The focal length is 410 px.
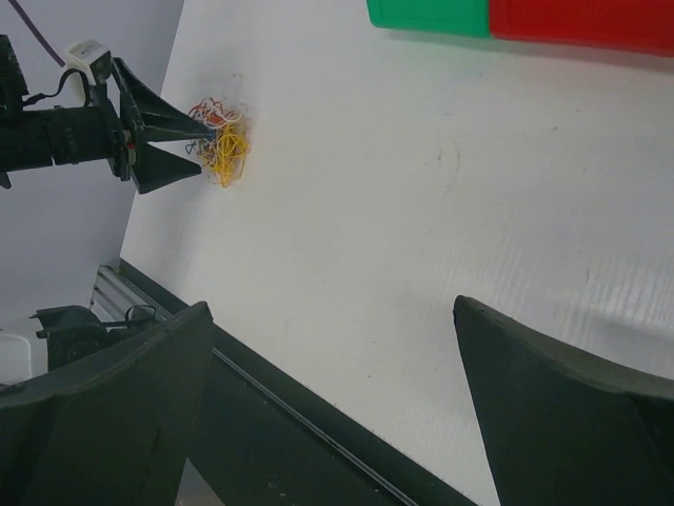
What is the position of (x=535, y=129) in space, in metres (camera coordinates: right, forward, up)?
(0.136, 0.282, 0.090)

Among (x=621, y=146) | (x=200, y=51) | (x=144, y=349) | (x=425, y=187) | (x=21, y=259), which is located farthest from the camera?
(x=21, y=259)

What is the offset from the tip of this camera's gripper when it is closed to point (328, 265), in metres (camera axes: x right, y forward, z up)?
(-0.009, 0.245, 0.011)

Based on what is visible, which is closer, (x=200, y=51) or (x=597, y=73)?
(x=597, y=73)

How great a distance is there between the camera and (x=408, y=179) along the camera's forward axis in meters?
0.347

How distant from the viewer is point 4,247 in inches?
26.90

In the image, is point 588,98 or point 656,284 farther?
point 588,98

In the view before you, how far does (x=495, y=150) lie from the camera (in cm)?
29.9

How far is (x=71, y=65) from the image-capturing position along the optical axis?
44.8cm

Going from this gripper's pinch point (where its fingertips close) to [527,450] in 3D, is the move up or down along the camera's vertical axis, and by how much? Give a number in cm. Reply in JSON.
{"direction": "down", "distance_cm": 2.7}

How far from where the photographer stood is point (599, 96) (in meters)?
0.258

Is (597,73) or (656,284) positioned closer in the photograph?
(656,284)

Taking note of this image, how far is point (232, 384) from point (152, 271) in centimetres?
28.2

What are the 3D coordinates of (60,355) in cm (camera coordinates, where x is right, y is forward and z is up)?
(-31.5, 46.1, -11.0)

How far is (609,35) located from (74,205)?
81.3 cm

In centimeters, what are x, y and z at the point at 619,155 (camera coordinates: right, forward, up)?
(17.0, 24.6, 6.2)

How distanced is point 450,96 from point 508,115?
0.179 feet

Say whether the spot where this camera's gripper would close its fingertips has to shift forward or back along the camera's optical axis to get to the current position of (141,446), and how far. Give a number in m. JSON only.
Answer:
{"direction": "back", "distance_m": 0.056}

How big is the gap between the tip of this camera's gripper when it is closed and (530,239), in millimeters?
183

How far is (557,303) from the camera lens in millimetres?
258

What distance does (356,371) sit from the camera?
35.6 centimetres

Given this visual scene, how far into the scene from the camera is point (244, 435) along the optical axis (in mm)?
437

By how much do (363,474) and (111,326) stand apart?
41.4cm

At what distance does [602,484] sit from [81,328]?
539mm

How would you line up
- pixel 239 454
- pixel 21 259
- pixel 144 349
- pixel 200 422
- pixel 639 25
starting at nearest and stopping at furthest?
1. pixel 144 349
2. pixel 639 25
3. pixel 239 454
4. pixel 200 422
5. pixel 21 259

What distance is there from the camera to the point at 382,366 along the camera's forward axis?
33.8 cm

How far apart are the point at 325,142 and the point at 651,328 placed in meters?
0.312
